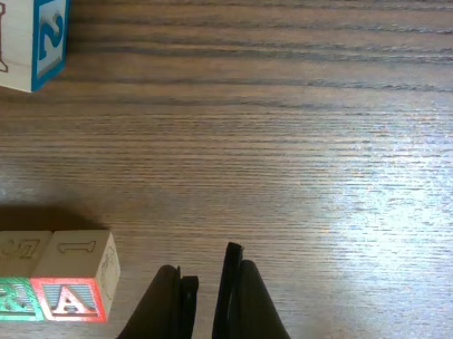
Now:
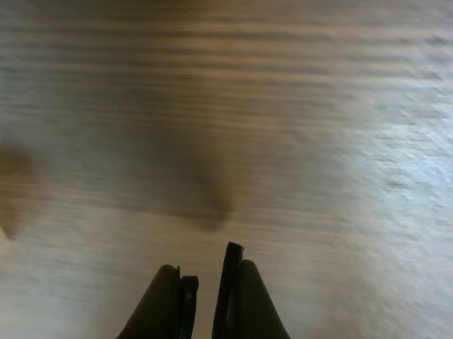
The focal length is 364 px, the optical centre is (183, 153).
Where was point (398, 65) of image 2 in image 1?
[355, 147]
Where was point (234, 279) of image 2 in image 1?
on the gripper
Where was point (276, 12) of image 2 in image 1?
[301, 128]
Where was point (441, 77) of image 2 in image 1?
[374, 152]
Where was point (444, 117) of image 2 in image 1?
[379, 170]
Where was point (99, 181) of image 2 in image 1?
[198, 218]
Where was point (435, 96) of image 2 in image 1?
[373, 160]
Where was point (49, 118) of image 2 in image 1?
[178, 182]
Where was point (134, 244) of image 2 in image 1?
[211, 262]
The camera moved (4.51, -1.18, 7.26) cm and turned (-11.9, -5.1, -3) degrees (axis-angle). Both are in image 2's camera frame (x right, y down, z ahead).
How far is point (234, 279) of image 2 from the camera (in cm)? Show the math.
Same point in image 1: it moves with the camera, so can't triangulate
Depth by eye: about 8.1 cm
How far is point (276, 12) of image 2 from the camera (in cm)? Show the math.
Same point in image 1: (301, 128)
Lens distortion: small
Corrected for the turn = (301, 128) rotated by (11.9, 5.1, 3) degrees = (346, 55)
Parallax in x = 346 - 276 = 70 px
Pixels from centre = 346 - 183 = 163 px
Depth = (focal length * move right - pixels from centre * move ahead) / parallax = (364 * 4.51 - 163 * 7.26) / 70 = (1641.64 - 1183.38) / 70 = 458.26 / 70 = 6.5 cm
